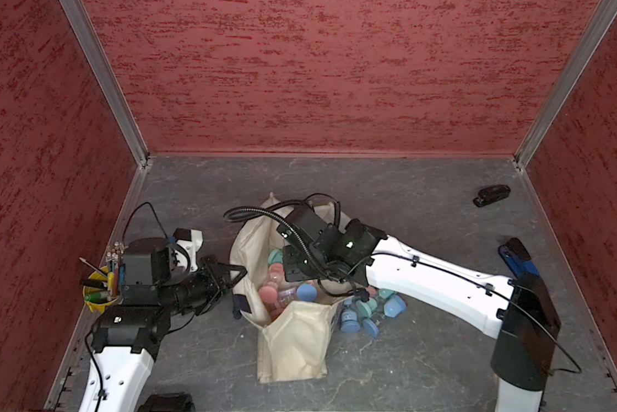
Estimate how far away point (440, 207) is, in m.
1.117
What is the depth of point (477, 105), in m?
1.118
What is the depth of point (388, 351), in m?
0.863
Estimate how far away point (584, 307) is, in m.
0.985
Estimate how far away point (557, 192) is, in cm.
110.3
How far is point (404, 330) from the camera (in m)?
0.897
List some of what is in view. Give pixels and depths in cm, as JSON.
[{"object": "small black device", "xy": [487, 195], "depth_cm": 110.0}]
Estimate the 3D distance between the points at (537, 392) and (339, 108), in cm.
82.2
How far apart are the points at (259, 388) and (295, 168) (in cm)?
61.7
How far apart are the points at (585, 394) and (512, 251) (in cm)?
32.4
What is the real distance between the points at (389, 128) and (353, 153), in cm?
14.3
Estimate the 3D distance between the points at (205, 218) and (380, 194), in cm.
49.4
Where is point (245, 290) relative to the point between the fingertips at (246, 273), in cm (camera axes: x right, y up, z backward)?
0.2, -2.9, 1.6
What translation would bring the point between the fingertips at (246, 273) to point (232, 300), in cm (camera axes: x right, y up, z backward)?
-1.6, -3.9, 4.9
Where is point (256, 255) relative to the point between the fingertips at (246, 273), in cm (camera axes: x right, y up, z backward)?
0.8, 2.2, -8.1
